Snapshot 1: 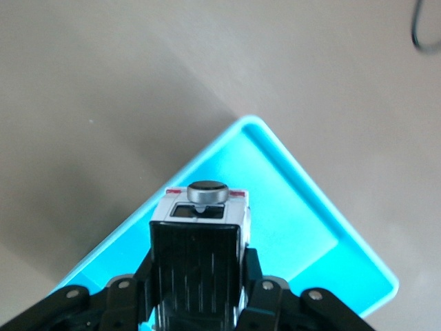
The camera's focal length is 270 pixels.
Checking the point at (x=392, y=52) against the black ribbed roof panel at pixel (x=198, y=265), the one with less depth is the black ribbed roof panel at pixel (x=198, y=265).
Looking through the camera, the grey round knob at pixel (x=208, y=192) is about 136 millimetres away.
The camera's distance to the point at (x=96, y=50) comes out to 295 millimetres.
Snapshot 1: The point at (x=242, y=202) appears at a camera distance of 141 millimetres.
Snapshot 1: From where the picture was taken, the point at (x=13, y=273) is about 361 millimetres away.
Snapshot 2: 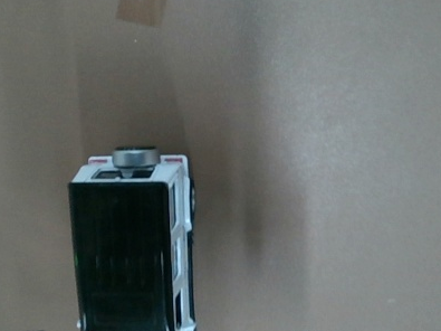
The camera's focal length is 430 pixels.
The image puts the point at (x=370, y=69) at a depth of 217 millimetres.
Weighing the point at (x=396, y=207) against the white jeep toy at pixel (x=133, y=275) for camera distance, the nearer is the white jeep toy at pixel (x=133, y=275).
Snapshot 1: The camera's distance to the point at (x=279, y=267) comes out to 376 millimetres.
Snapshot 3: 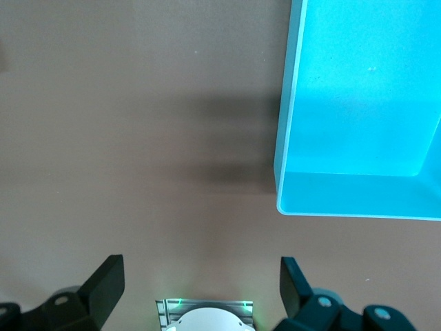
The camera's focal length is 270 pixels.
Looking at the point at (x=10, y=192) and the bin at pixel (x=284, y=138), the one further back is the point at (x=10, y=192).
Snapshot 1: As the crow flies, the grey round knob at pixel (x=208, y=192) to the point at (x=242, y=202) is 19 millimetres.
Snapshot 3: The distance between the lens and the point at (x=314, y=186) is 370 millimetres.
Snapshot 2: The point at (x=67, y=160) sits 227 millimetres from the camera.
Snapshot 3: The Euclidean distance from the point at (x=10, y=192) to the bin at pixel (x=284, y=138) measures 453 millimetres.
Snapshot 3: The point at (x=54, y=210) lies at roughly 453 millimetres from the camera.
